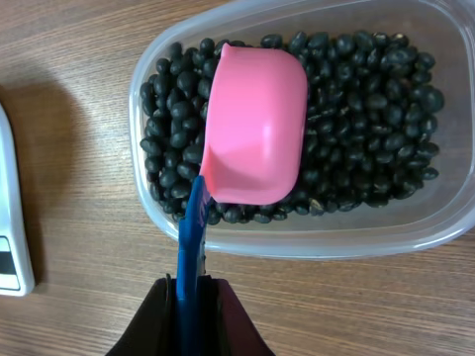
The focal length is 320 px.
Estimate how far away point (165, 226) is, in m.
0.17
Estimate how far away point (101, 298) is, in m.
0.29
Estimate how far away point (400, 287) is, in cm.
19.5
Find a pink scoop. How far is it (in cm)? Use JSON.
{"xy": [257, 104], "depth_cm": 12.7}
